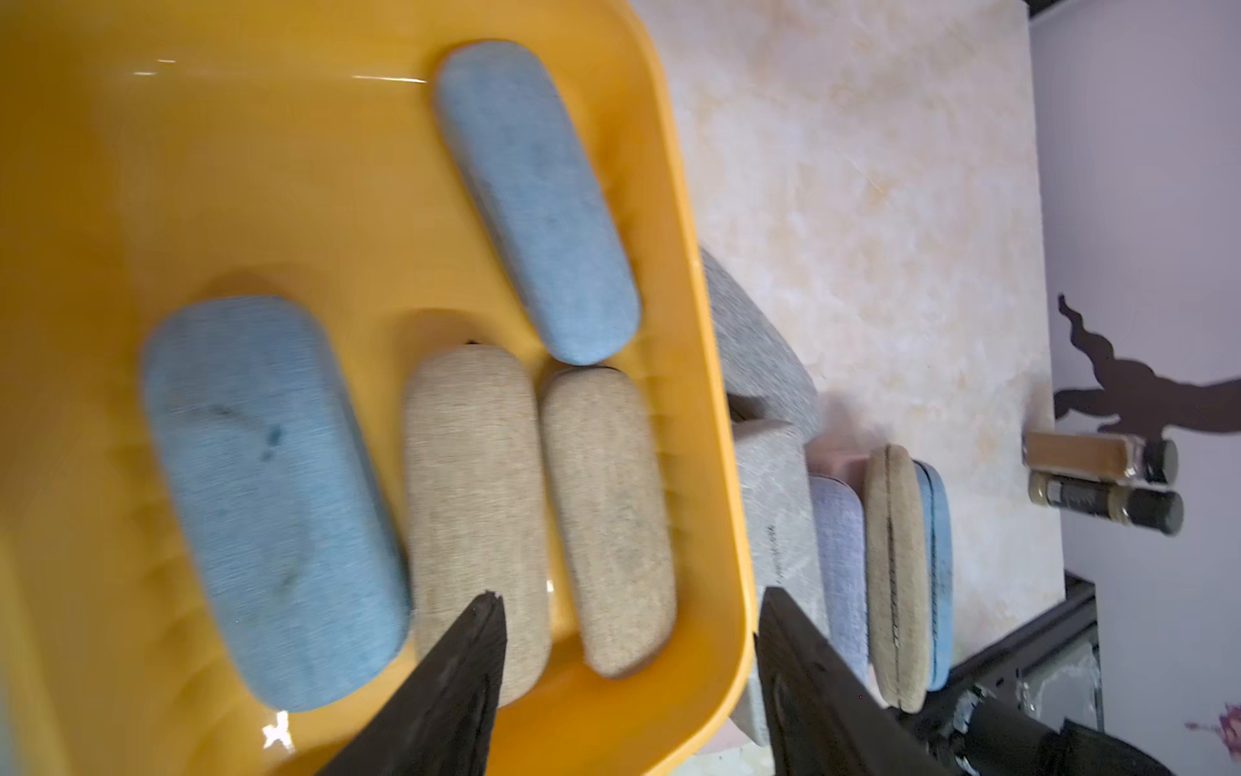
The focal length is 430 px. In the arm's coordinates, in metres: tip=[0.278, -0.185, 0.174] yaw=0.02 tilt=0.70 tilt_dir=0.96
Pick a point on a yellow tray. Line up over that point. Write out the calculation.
Yellow tray: at (222, 147)
Spot straight below the gripper: (511, 512)
Gap right in the picture ≈ -0.119 m
Gap up in the picture ≈ 0.151 m
Picture right, in the arm's axes = (cos(yaw), sin(yaw)) = (cos(0.02), sin(0.02)) = (1.000, 0.020)
Picture up, in the arm's axes = (-sin(yaw), cos(yaw)) = (-0.020, 1.000)
Move = gap right × picture right + gap up × picture up = -0.119 × (1.000, 0.020) + 0.151 × (-0.020, 1.000) = (-0.122, 0.149) m
Target = tip + move = (0.278, -0.185) + (-0.122, 0.149) = (0.156, -0.036) m
Distance to move = √((-0.122)² + 0.149²) = 0.193 m
Already lined up (within 0.02 m)? 0.193 ≥ 0.02, so no
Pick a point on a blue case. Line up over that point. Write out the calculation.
Blue case: at (282, 513)
Spot straight below the gripper: (511, 512)
Gap right in the picture ≈ -0.085 m
Gap up in the picture ≈ 0.007 m
Picture right, in the arm's axes = (cos(yaw), sin(yaw)) = (cos(0.02), sin(0.02)) = (1.000, 0.020)
Picture up, in the arm's axes = (-sin(yaw), cos(yaw)) = (-0.020, 1.000)
Move = gap right × picture right + gap up × picture up = -0.085 × (1.000, 0.020) + 0.007 × (-0.020, 1.000) = (-0.085, 0.005) m
Target = tip + move = (0.278, -0.185) + (-0.085, 0.005) = (0.193, -0.180) m
Distance to move = √((-0.085)² + 0.005²) = 0.085 m
Already lined up (within 0.02 m)? 0.085 ≥ 0.02, so no
